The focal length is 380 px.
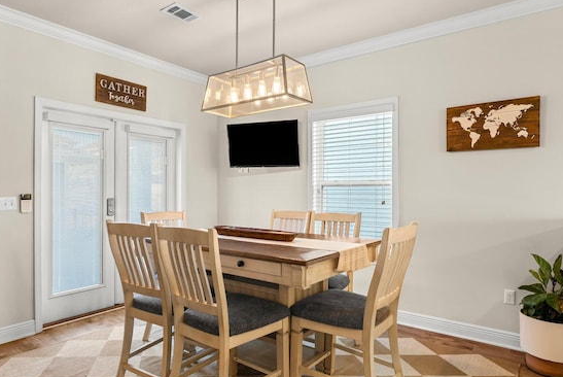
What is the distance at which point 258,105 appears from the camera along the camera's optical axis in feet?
9.05

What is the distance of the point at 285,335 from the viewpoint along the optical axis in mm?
2065

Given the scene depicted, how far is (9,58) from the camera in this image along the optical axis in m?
2.99

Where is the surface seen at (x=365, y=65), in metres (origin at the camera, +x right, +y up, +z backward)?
(0.81, 1.19, -3.70)

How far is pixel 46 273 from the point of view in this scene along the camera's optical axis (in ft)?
10.8

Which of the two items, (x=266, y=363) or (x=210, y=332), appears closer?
(x=210, y=332)

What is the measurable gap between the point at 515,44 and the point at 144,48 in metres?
3.28

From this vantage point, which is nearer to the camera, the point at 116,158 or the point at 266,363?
the point at 266,363

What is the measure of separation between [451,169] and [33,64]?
11.8 feet

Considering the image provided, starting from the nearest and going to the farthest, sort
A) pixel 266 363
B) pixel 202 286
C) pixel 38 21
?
pixel 202 286 < pixel 266 363 < pixel 38 21

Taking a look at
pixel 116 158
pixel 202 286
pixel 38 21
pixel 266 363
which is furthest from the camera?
pixel 116 158

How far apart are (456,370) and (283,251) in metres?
1.53

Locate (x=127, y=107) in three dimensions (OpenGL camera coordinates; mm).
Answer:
(-1575, 823, -3849)

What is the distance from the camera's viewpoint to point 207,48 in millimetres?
3804

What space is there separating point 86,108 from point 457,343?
3794mm

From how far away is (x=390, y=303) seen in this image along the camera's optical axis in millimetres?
2093

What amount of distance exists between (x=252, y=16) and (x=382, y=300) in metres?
2.42

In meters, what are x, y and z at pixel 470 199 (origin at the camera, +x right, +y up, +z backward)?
(1.55, -0.09, -3.15)

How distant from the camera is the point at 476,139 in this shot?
10.2 feet

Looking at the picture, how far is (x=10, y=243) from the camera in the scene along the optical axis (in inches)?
118

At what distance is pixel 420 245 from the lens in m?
3.39

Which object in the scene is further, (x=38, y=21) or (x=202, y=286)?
(x=38, y=21)

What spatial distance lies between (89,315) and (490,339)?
3.51 m
